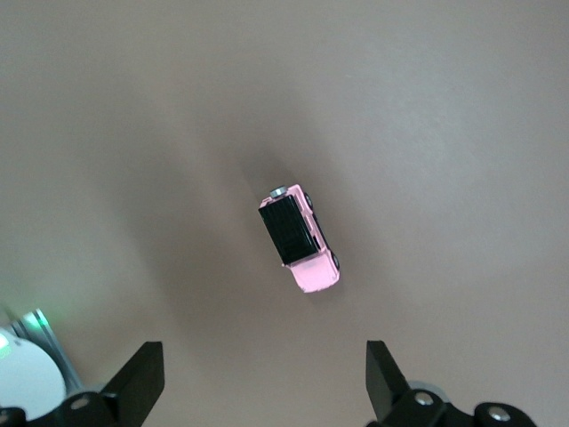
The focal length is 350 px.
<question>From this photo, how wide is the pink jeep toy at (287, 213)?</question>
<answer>The pink jeep toy at (287, 213): about 5.4 cm.</answer>
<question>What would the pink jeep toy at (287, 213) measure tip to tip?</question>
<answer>Probably 12.5 cm.</answer>
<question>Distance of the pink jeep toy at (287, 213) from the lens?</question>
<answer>36.6 cm from the camera.</answer>
